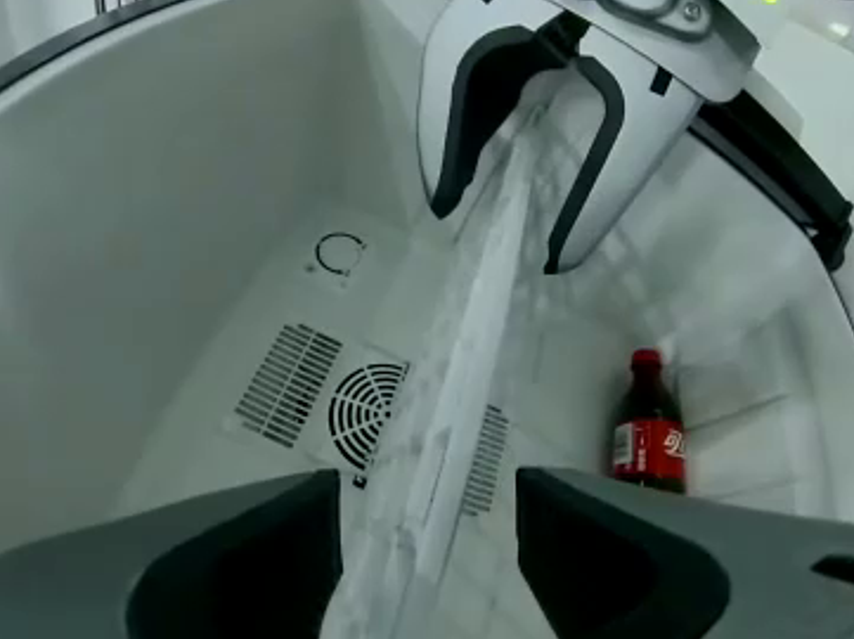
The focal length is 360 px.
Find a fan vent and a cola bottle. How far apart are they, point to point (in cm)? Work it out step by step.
Fan vent: at (360, 408), depth ≈ 24.6 cm
Cola bottle: at (647, 427), depth ≈ 25.8 cm
Offset in the image plane ≈ 22.6 cm
Depth offset = 25.8 − 24.6 = 1.2 cm
Straight-line distance = √(offset in the image plane² + depth offset²) = √(22.6² + 1.2²) = 22.6 cm
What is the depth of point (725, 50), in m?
0.09
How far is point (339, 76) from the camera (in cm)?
22.9
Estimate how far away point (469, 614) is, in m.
0.20
